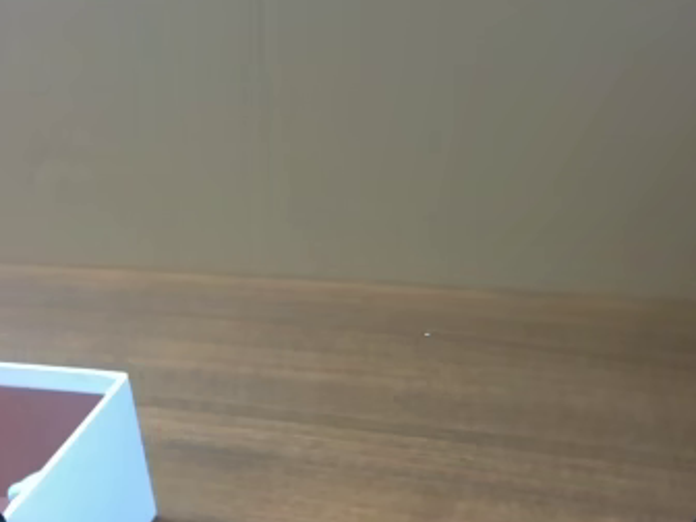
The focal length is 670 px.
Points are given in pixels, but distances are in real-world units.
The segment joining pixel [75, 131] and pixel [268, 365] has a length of 31.8 cm.
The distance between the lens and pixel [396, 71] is 56.8 cm.
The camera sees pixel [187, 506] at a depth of 36.5 cm.
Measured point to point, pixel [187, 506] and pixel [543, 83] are 41.6 cm apart.
